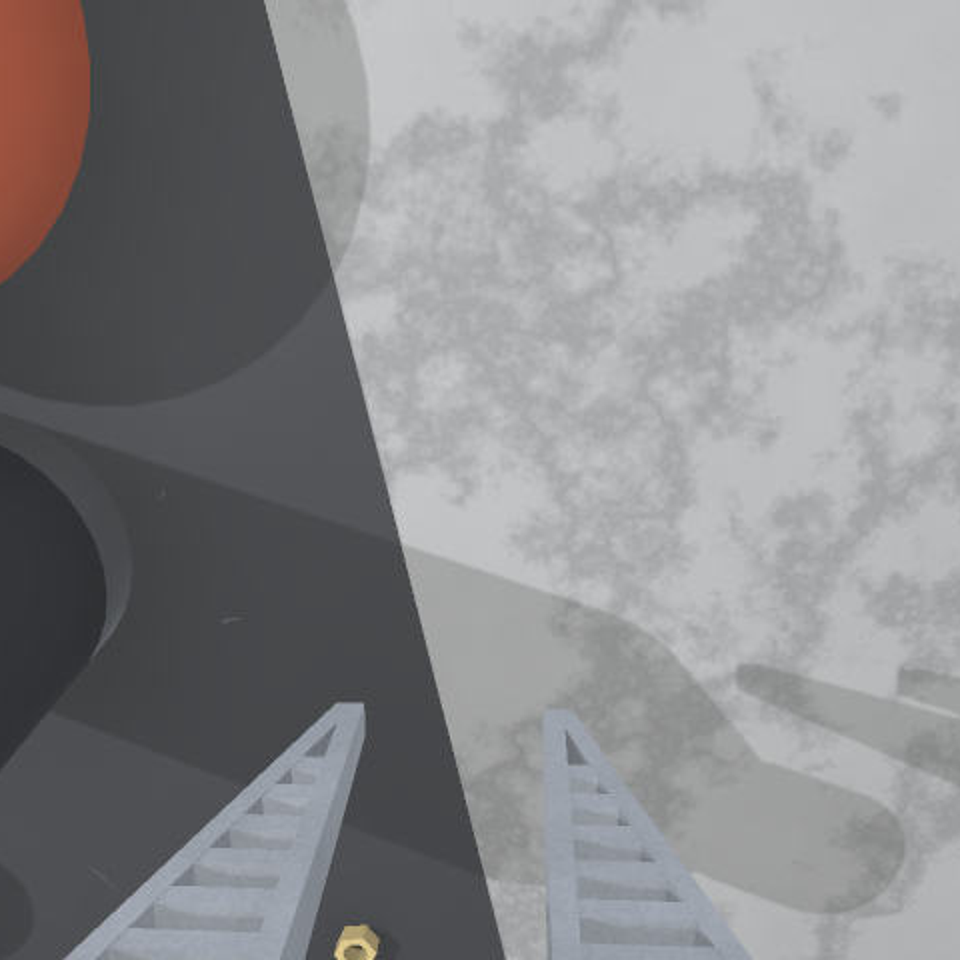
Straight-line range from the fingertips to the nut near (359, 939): 12 cm.
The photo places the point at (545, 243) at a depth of 21 cm.
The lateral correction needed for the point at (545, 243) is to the right.
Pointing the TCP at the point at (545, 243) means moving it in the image up.
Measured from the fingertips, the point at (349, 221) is 10 cm away.
